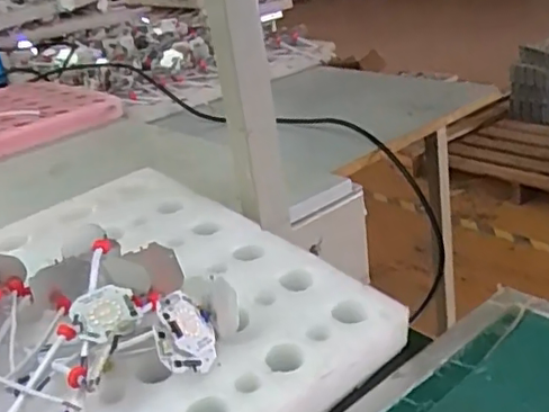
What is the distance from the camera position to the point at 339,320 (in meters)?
0.50

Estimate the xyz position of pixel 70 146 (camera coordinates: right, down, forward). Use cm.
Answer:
(-32.1, -9.3, 105.1)

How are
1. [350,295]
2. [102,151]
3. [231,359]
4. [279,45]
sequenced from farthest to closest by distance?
[279,45] > [102,151] > [350,295] > [231,359]

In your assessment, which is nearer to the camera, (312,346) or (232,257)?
(312,346)

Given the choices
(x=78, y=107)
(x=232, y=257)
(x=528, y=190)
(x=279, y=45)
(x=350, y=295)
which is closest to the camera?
(x=350, y=295)

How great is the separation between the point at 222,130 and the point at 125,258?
26.77 inches

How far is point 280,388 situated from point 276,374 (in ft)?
0.04

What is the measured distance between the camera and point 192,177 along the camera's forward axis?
88.2 centimetres

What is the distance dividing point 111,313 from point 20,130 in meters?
0.70

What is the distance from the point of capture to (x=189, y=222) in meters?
0.64

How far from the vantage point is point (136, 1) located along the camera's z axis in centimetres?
242.7

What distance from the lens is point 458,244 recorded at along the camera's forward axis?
2.23m

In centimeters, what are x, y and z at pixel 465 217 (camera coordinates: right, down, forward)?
(72.8, 4.5, 248.1)

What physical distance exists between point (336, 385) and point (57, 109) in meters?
0.85

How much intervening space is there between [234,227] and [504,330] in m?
0.26

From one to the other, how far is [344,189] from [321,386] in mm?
368

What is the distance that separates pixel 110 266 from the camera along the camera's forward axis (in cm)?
53.2

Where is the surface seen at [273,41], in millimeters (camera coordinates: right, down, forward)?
(-1, -373, 1491)

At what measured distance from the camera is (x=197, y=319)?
0.48 m

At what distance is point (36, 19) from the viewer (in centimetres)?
190.4

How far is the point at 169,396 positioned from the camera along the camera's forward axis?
445 millimetres

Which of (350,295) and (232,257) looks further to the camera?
(232,257)

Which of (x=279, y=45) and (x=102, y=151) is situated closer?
(x=102, y=151)
